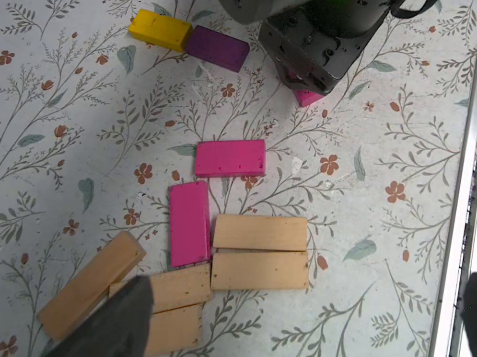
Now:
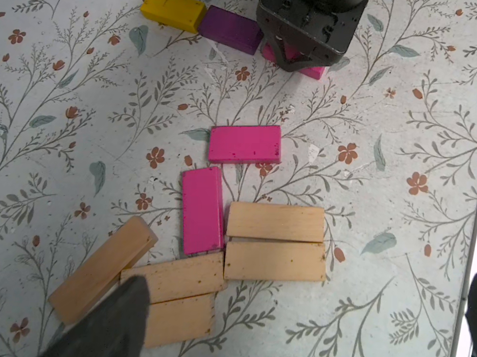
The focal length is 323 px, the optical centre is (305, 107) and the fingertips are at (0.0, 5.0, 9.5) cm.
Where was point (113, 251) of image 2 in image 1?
[101, 266]
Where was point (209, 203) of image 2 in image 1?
[196, 216]
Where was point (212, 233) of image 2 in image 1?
[199, 245]
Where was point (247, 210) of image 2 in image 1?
[233, 222]
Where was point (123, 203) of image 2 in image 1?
[111, 219]
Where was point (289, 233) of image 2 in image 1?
[274, 243]
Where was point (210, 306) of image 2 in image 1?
[198, 316]
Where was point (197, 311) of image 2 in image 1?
[185, 322]
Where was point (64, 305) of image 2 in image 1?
[52, 321]
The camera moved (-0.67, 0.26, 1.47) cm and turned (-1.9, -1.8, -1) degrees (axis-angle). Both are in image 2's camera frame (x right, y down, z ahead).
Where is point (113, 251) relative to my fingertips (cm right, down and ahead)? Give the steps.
Match in image 1: (101, 266)
Lens distortion: small
With the camera's turn undone = (101, 266) rotated by (1.9, 1.8, 1) degrees = (115, 247)
Shift in y = 247 − 251 = -4 px, too small to triangulate
Depth ≈ 24.4 cm
Right of the camera ≈ -14.5 cm
Down from the camera ≈ 10.2 cm
Offset = (right, down, depth) − fingertips = (-14.5, 10.2, 24.4) − (0.0, 5.0, 9.5) = (-14.5, 5.2, 14.9) cm
Between the fingers? no
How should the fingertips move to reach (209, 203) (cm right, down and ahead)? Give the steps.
Match in image 1: (196, 216)
Lens distortion: small
With the camera's turn undone = (196, 216) rotated by (1.9, 1.8, 1) degrees = (207, 201)
Shift in x = 207 − 209 = -2 px, too small to triangulate
Depth ≈ 25.6 cm
Right of the camera ≈ -7.6 cm
Down from the camera ≈ 7.2 cm
Offset = (right, down, depth) − fingertips = (-7.6, 7.2, 25.6) − (0.0, 5.0, 9.5) = (-7.6, 2.2, 16.1) cm
Between the fingers? no
